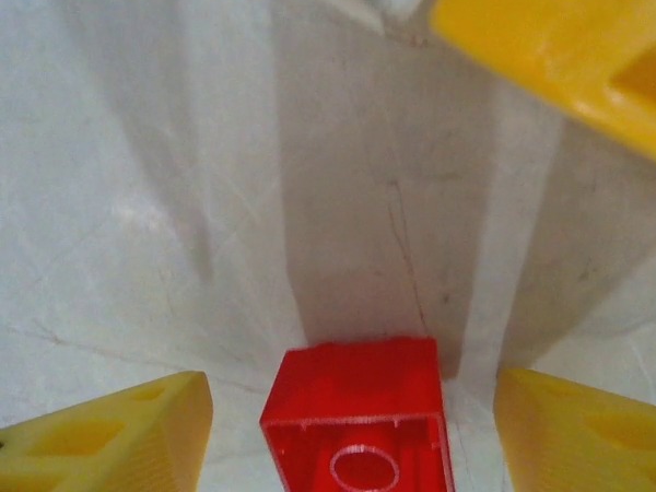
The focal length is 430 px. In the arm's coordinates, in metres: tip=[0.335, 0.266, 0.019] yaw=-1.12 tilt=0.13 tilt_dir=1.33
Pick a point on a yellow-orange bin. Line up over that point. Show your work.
Yellow-orange bin: pixel (580, 44)
Spot straight below the gripper: (351, 393)
Gap right in the image: about 0.034 m
Gap up in the image: about 0.069 m
Image right, in the arm's axes = (cos(yaw), sin(yaw)) = (cos(-1.12), sin(-1.12)) = (0.436, -0.900)
Image up, in the arm's axes = (-sin(yaw), cos(yaw)) = (0.900, 0.436)
Move = gap right * image right + gap up * image up = 0.034 * (0.436, -0.900) + 0.069 * (0.900, 0.436) = (0.077, -0.001) m
Target = tip + move = (0.335, 0.266) + (0.077, -0.001) = (0.412, 0.265) m
Length of the move = sqrt(0.077^2 + (-0.001)^2) = 0.077 m
Lined up before moving (within 0.02 m)? 0.077 >= 0.02, so no
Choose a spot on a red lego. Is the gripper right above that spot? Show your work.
Red lego: pixel (359, 416)
Spot straight below the gripper: (351, 393)
Gap right in the image: about 0.003 m
Gap up in the image: about 0.011 m (measured in the arm's xy plane; from this camera angle, the point appears below the landing spot)
Image right, in the arm's axes = (cos(yaw), sin(yaw)) = (cos(-1.12), sin(-1.12)) = (0.436, -0.900)
Image up, in the arm's axes = (-sin(yaw), cos(yaw)) = (0.900, 0.436)
Move = gap right * image right + gap up * image up = 0.003 * (0.436, -0.900) + 0.011 * (0.900, 0.436) = (0.011, 0.002) m
Target = tip + move = (0.335, 0.266) + (0.011, 0.002) = (0.346, 0.268) m
Length of the move = sqrt(0.011^2 + 0.002^2) = 0.011 m
Lined up (within 0.02 m)? 0.011 < 0.02, so yes
